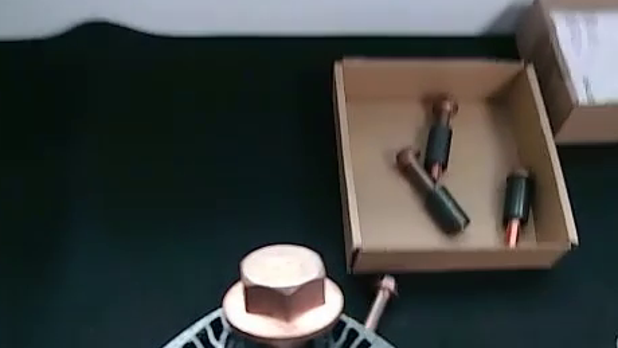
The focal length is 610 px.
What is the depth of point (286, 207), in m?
0.52
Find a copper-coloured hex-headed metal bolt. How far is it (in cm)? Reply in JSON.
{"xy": [284, 302], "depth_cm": 11.4}
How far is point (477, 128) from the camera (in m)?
0.58
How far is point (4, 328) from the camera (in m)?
0.44
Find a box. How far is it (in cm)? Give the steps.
Position in the image: (501, 133)
Opposite edges: (340, 167), (556, 159)
Apparent size = sqrt((556 - 340)^2 + (167 - 159)^2) = 216 px
Actual size ≈ 19.0 cm
Depth = focal length * actual size / apparent size = 610 * 19.0 / 216 = 53.7 cm
